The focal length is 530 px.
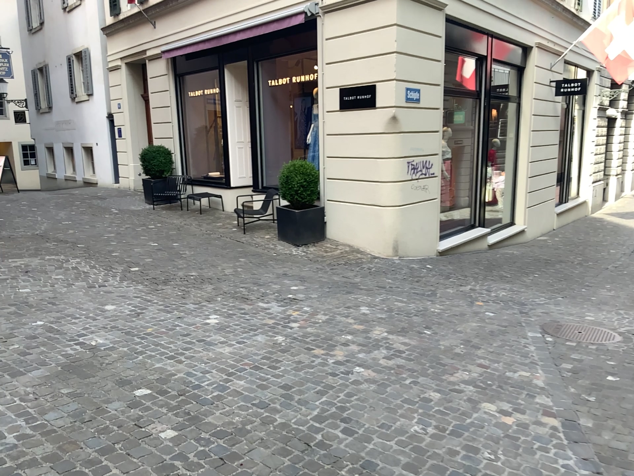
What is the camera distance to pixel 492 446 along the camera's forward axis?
2.87 m

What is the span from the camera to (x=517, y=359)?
4.32 metres

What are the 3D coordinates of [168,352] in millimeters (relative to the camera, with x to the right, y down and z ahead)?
(-1078, 855, 3984)

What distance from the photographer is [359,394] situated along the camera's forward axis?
3428 millimetres

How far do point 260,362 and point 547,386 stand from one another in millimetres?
2057

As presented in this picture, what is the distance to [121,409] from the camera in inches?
119

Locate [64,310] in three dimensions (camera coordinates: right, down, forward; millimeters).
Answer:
(-2269, 657, 4859)

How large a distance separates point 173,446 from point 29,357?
5.44ft

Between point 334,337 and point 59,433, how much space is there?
237 centimetres

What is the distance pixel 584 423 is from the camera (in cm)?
318

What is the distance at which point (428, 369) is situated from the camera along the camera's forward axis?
3.96 metres

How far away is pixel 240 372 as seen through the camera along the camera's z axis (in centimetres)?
368

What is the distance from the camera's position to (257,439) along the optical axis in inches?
110

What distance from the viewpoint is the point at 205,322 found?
4758mm

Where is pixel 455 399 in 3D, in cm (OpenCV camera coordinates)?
(94, 105, 345)
